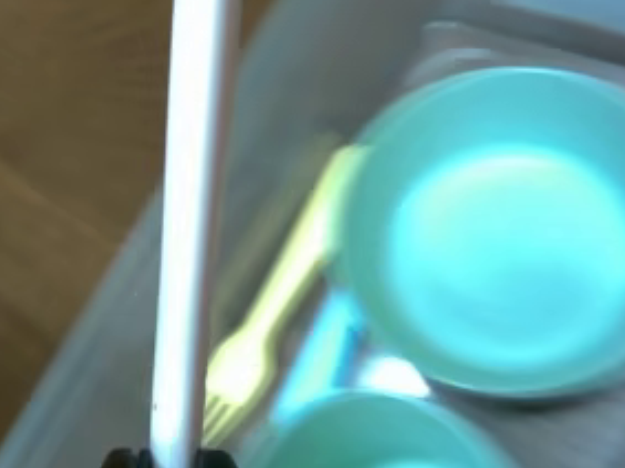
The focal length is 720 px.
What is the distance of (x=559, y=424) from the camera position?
30.1cm

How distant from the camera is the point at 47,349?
1.279 feet

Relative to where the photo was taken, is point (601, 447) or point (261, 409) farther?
point (261, 409)

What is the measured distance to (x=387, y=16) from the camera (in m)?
0.349

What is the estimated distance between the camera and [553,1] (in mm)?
323

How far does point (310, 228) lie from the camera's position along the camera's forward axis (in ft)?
1.158

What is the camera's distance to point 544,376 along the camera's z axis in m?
0.269

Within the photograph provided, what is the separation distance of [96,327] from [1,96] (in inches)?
10.82

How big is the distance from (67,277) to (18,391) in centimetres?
7.2

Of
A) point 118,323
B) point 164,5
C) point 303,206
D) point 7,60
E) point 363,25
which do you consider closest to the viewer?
point 118,323

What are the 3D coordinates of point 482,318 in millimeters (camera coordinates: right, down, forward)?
(65, 34, 303)

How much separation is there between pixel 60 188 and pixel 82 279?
6.5 centimetres

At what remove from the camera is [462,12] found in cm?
36.6

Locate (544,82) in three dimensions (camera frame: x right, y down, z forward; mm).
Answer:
(82, -55, 282)

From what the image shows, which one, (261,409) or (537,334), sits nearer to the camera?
(537,334)

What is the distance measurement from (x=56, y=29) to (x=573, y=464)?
0.401m

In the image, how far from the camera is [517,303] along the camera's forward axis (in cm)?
30.2

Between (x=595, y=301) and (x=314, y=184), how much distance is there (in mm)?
136

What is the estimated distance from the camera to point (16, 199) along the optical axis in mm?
436

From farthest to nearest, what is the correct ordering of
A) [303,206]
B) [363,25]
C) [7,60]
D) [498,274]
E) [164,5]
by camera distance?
[7,60] > [164,5] > [303,206] > [363,25] > [498,274]

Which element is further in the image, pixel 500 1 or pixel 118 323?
pixel 500 1

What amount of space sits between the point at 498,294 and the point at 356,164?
7.6 cm

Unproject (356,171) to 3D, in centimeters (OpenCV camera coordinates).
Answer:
(1.6, -2.6, 30.1)
